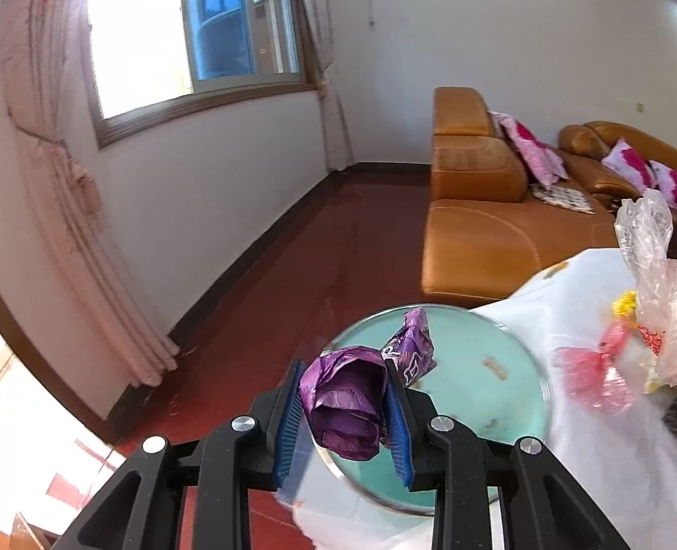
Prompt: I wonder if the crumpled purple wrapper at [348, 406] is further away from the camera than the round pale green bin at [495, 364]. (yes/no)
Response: No

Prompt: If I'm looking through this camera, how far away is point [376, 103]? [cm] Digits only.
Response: 223.5

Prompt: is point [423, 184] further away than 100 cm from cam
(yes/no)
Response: Yes

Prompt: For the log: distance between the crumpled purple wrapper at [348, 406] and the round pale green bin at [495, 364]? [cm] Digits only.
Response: 25.8

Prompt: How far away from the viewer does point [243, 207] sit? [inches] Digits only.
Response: 57.5

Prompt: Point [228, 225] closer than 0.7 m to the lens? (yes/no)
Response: No

